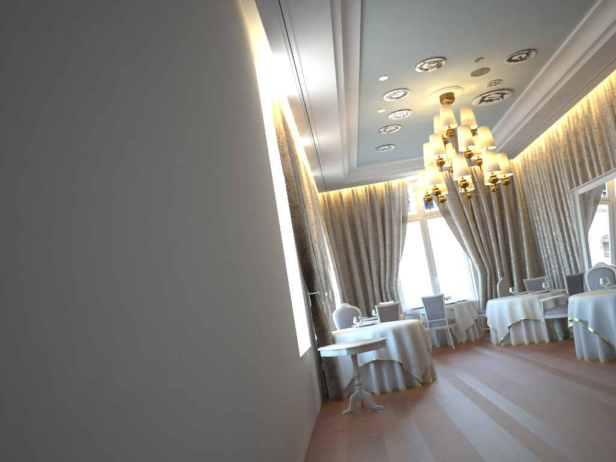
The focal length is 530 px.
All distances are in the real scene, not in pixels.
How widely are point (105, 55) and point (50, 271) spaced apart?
0.83 metres

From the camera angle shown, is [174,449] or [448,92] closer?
[174,449]

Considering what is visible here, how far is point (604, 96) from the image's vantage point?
894 cm

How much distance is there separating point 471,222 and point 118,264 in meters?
12.5

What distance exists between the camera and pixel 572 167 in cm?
1035

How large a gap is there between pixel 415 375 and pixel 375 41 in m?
4.32

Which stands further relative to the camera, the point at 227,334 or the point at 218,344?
the point at 227,334

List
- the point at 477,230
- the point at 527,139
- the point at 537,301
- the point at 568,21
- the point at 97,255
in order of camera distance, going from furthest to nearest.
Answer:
the point at 477,230 → the point at 527,139 → the point at 537,301 → the point at 568,21 → the point at 97,255

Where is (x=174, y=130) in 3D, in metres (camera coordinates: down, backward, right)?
(-0.44, -2.31, -0.58)

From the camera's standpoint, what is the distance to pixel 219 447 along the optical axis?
7.18 ft

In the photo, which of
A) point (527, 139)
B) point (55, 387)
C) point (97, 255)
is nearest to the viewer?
point (55, 387)

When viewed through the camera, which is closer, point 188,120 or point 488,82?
point 188,120

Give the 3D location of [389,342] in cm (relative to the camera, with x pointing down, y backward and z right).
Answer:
(149, -711, 109)

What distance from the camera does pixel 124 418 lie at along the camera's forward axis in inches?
55.0

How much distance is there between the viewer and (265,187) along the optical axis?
5.06 meters

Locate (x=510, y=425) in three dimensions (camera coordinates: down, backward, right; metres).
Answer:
(1.66, -4.55, 1.73)

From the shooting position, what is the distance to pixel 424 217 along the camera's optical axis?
1373cm

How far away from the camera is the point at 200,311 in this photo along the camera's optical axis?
225 centimetres

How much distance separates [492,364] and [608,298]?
1.95 meters

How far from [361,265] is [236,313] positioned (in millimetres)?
10710

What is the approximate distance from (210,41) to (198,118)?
977 millimetres

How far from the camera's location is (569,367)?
6726 mm

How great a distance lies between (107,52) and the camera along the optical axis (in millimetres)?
1712
